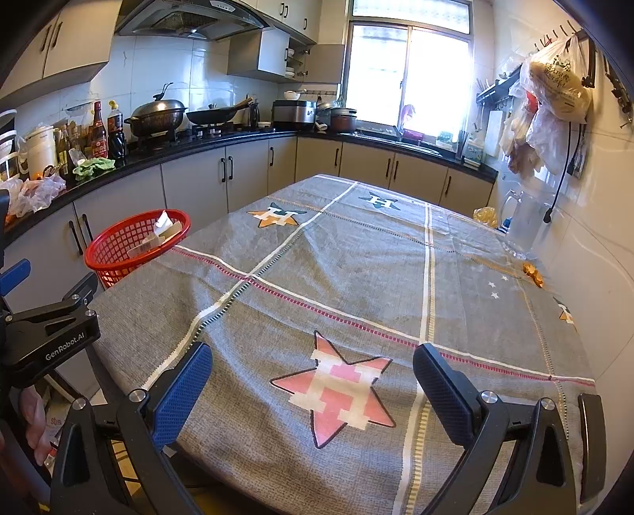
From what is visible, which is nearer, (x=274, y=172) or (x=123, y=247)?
(x=123, y=247)

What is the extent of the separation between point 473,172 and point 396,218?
1.259 meters

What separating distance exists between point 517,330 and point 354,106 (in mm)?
2271

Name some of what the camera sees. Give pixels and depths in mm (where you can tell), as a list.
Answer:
- pink star (336,392): 174 mm
- clear jug (527,224)

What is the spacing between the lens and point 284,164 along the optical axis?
159.9cm

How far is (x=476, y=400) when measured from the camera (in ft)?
0.200

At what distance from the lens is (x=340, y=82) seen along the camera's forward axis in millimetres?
1669

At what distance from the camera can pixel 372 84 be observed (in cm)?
164.5

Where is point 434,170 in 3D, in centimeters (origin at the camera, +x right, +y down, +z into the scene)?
(79.8, -67.2, 134.1)

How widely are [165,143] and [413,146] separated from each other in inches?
63.67

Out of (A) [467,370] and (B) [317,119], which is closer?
(A) [467,370]

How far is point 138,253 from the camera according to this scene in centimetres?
31.2

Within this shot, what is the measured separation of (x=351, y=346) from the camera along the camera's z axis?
0.706 feet

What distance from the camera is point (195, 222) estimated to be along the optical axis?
1052 millimetres

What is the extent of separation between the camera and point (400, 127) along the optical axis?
64.25 inches

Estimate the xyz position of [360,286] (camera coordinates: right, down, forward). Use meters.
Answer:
(0.057, 0.016, 0.288)

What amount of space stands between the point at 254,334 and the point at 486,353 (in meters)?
0.252

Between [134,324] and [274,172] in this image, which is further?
[274,172]
